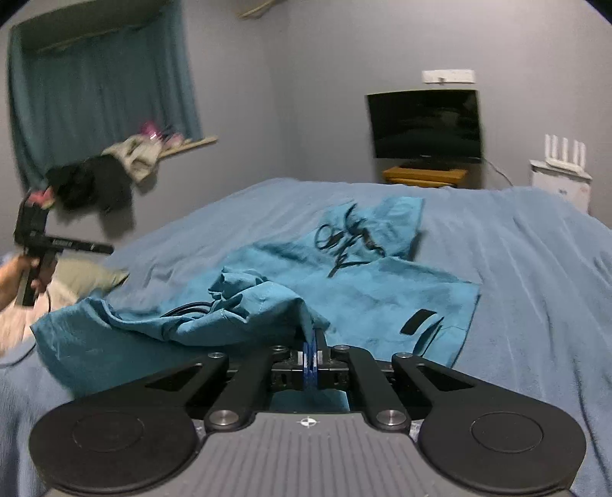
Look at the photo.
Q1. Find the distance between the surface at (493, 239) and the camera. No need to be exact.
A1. 61 cm

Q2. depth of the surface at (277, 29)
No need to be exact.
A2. 203 cm

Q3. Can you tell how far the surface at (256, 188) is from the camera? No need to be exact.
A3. 142 cm

